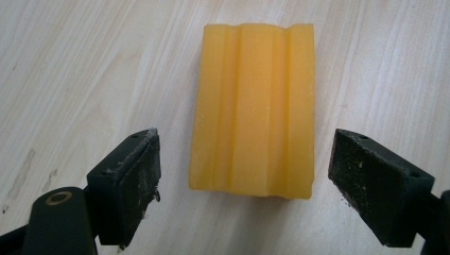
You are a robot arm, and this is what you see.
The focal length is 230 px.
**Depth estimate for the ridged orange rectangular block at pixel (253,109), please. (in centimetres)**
13.2 centimetres, roughly.

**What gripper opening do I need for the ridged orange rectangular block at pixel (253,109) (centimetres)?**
6.8 centimetres or so.

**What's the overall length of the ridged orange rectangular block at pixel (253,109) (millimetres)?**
Probably 101 millimetres.

